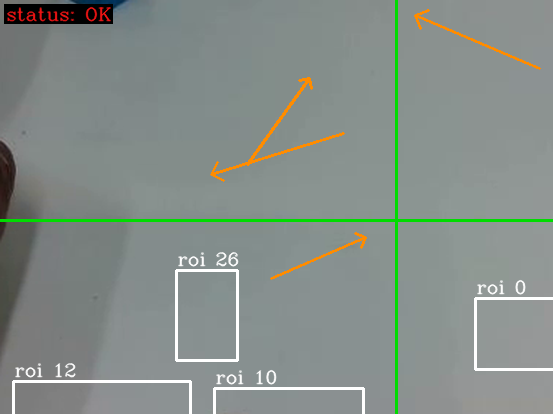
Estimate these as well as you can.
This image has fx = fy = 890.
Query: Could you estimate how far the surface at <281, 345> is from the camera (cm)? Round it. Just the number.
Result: 45
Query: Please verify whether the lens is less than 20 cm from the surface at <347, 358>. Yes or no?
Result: no
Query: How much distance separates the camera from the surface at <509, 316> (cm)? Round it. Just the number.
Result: 46
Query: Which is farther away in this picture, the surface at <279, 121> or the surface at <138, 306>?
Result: surface at <279, 121>
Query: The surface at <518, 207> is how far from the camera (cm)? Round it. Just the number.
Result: 51
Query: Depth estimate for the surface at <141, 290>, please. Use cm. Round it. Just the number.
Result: 48
